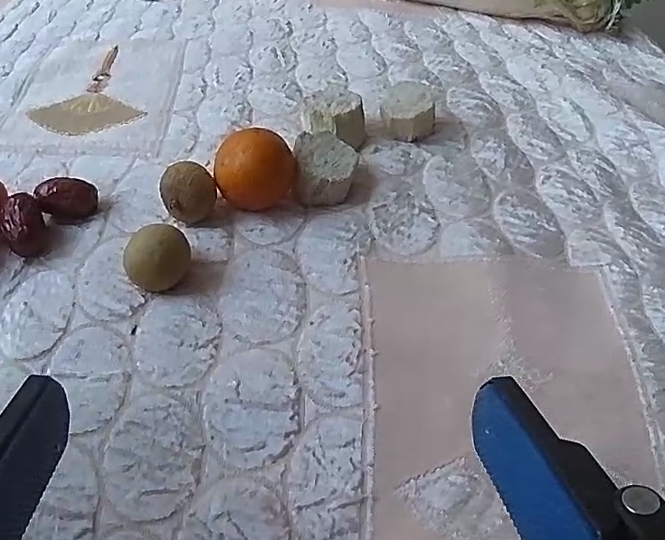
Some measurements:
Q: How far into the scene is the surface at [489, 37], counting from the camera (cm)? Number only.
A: 36.0
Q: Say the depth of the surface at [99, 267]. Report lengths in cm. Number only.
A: 20.7
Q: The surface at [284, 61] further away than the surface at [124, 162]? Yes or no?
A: yes
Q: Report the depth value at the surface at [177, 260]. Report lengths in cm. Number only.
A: 19.7
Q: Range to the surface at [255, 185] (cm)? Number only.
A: 21.8
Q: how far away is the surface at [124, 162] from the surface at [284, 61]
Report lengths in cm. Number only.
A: 12.7
